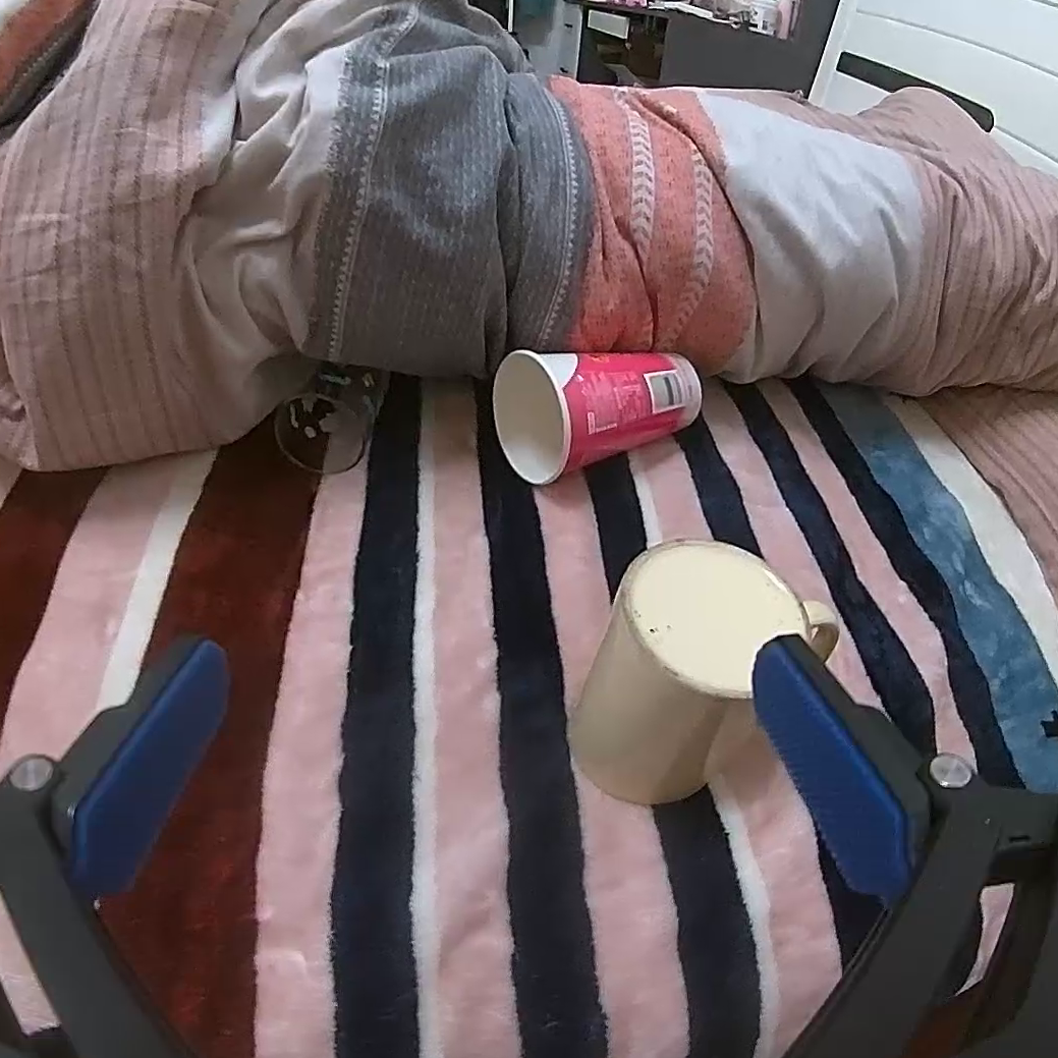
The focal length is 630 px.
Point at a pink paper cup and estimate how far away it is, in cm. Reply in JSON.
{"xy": [564, 413], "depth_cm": 34.7}
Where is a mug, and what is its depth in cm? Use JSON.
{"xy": [666, 703], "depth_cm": 20.7}
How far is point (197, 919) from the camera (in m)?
0.183
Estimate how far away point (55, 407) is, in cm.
29.0
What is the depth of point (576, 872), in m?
0.219
